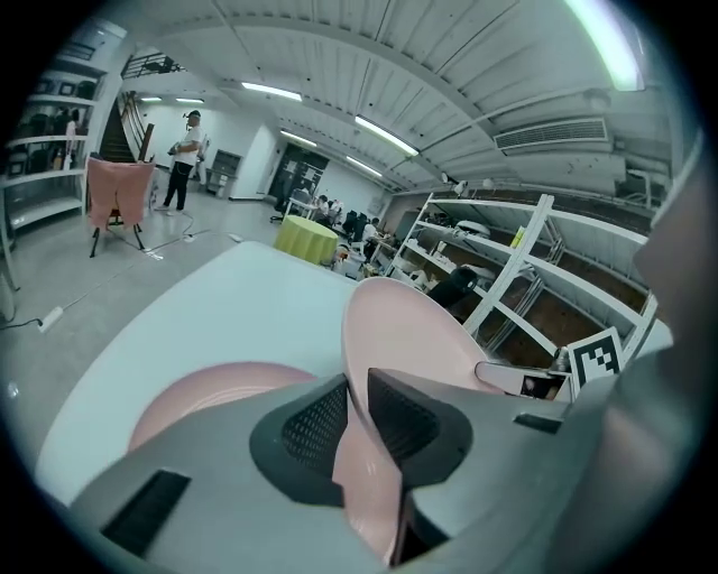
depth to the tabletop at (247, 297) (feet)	1.1
